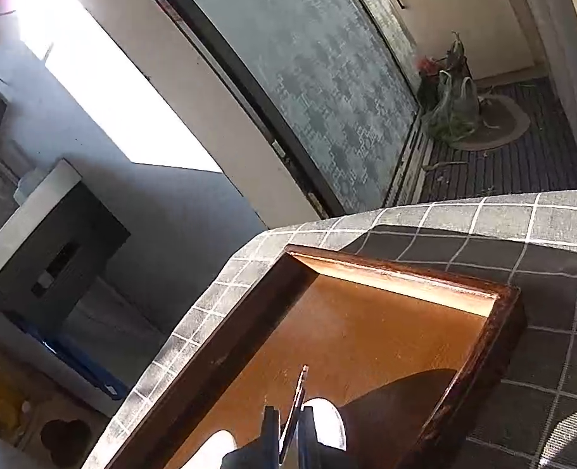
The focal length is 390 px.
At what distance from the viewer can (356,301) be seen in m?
0.233

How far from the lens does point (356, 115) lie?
3.693ft

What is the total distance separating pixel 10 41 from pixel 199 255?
0.646 meters

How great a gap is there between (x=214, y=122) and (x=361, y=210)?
534 mm

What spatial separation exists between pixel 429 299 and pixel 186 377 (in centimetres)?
16.6

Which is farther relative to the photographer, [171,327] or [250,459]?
[171,327]

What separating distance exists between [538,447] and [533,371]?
0.038 m

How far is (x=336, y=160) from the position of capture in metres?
0.986

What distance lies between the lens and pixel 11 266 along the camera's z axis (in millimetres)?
673

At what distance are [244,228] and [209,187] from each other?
0.337ft

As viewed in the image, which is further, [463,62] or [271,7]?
[463,62]

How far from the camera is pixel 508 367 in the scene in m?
0.154

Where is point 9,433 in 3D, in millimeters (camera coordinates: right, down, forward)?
(-906, 579, 881)

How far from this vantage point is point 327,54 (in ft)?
3.462

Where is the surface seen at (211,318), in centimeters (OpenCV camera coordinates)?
(-6.8, 7.3, 33.3)

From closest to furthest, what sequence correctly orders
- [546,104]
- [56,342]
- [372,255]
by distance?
[372,255] < [56,342] < [546,104]

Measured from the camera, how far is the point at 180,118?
0.579 meters

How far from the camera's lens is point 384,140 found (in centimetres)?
123.8

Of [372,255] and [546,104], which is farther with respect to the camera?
[546,104]

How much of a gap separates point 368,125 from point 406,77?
56.7 centimetres

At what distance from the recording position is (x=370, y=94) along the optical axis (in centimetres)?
122.3

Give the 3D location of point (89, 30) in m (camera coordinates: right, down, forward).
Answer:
(-0.303, -0.338, 0.495)

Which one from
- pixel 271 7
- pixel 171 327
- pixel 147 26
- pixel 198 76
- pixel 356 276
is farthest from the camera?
pixel 171 327
